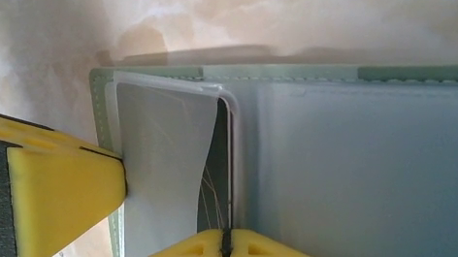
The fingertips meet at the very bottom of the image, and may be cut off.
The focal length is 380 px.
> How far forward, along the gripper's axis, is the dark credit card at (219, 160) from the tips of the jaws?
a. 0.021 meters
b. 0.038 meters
a
